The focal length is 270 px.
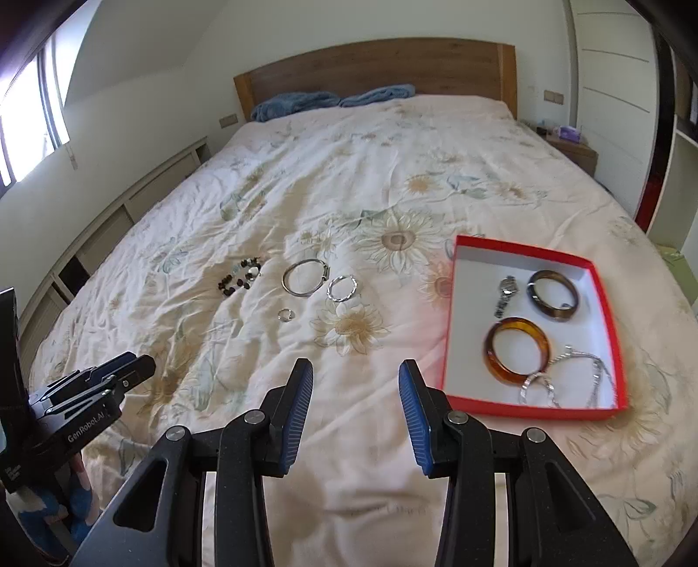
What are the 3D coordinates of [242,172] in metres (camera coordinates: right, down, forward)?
(-0.386, -0.424, 0.790)

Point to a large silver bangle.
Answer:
[304, 277]

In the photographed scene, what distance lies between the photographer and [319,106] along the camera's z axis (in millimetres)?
1199

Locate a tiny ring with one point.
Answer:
(286, 314)

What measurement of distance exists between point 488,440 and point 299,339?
26.1cm

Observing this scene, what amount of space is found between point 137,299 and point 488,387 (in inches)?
22.37

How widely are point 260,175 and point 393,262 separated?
0.595 m

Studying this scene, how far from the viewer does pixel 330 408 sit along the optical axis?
0.243 metres

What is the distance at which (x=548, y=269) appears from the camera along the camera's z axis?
290mm

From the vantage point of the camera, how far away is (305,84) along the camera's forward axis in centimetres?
132.1

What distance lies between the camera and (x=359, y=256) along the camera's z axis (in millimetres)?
368

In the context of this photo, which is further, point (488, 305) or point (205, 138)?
point (205, 138)

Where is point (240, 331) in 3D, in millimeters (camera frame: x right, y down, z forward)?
(-149, 44, 325)

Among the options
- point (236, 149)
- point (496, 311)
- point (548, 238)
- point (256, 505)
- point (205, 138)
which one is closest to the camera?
point (256, 505)

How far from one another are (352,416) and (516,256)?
27.4 centimetres

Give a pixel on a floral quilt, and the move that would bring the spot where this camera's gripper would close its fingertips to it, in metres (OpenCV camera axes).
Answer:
(393, 183), offset (0.077, -0.271, 0.390)

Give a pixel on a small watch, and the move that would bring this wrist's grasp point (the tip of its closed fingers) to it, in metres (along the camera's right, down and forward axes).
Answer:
[505,295], offset (0.177, -0.039, 0.155)

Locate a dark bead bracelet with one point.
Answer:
[240,277]

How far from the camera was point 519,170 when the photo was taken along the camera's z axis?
20.60 inches

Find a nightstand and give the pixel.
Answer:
(572, 151)

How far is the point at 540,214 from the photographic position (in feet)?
1.217

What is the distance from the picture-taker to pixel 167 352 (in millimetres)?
305

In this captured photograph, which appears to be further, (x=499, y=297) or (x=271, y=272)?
(x=271, y=272)
